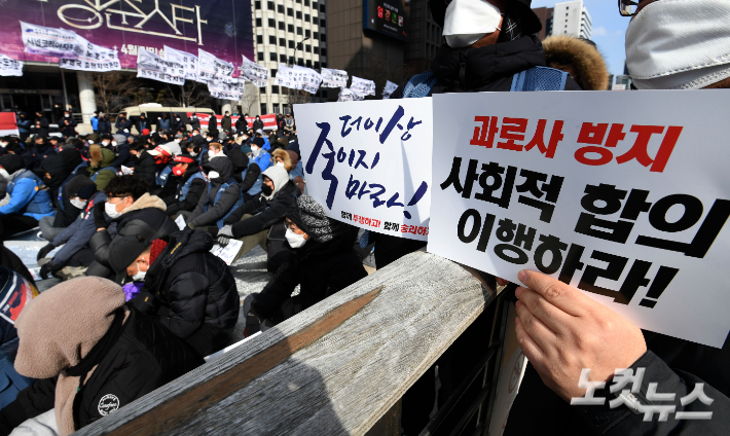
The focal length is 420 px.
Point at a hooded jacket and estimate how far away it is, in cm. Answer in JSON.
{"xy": [191, 287], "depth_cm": 187.2}
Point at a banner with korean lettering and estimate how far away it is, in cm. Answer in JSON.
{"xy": [370, 162], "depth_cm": 108.1}
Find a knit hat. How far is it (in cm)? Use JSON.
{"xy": [315, 220], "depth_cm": 163.0}
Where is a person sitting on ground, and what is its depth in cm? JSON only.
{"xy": [306, 265], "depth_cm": 184.9}
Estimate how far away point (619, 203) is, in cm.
64.8
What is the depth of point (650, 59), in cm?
71.2
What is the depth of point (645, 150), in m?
0.620
